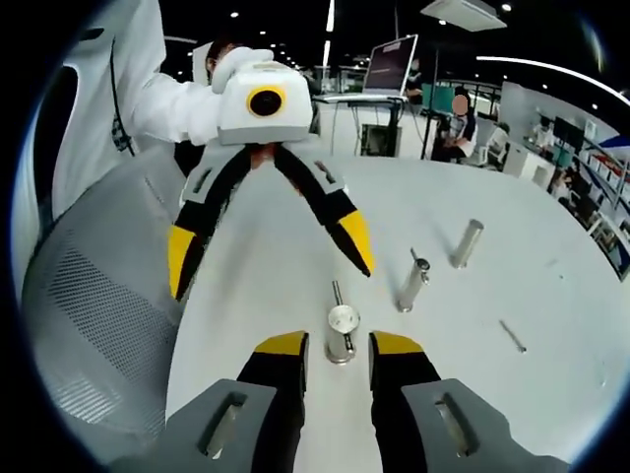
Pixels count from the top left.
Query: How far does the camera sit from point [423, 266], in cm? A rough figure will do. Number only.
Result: 15
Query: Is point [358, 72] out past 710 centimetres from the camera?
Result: nope
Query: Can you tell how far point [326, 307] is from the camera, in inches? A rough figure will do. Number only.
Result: 8
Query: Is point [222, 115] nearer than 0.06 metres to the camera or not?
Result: nope
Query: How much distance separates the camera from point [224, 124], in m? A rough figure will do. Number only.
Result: 0.13
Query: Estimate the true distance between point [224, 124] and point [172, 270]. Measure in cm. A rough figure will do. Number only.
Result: 11
